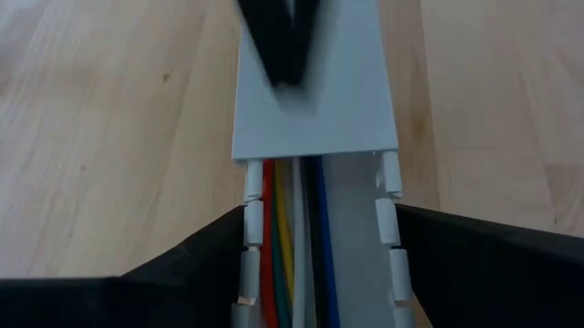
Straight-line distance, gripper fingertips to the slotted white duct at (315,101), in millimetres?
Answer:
I estimate 43 millimetres.
